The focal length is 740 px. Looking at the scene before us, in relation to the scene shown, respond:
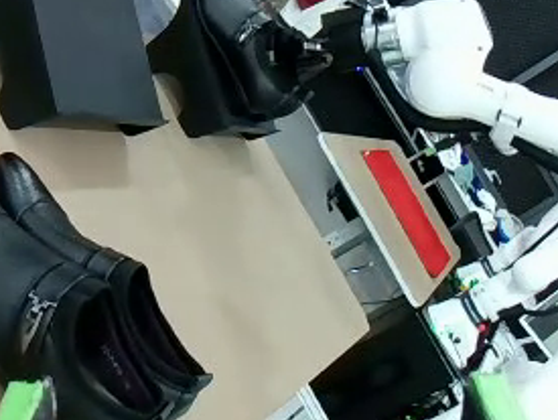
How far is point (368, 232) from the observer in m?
2.124

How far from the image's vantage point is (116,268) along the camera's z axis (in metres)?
0.559

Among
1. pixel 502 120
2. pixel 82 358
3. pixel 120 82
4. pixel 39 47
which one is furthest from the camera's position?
pixel 502 120

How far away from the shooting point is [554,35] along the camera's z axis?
4.377 m

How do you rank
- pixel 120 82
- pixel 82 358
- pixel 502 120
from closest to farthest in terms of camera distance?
pixel 82 358, pixel 120 82, pixel 502 120

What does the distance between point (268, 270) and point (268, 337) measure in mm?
137

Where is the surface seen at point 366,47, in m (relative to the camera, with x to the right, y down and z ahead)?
(0.127, -0.235, 1.046)

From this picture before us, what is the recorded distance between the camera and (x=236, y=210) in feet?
3.500

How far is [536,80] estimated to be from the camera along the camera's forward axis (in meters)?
4.469

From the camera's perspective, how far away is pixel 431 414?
2.063 meters

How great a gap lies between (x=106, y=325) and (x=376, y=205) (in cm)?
171.8

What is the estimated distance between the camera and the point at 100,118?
756 mm

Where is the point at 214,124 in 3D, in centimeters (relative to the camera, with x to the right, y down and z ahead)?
(-9.4, -12.3, 105.4)

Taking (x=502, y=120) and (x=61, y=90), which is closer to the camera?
(x=61, y=90)

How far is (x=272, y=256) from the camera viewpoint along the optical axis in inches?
42.96

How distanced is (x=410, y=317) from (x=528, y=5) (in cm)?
312.4

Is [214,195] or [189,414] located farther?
[214,195]

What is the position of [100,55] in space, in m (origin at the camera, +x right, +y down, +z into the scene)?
(-0.194, -0.167, 0.772)

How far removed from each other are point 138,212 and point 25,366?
36.3cm

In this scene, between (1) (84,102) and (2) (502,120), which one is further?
(2) (502,120)

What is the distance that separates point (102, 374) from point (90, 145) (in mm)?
381

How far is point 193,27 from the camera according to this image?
104.5cm

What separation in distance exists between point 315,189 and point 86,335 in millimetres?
1825
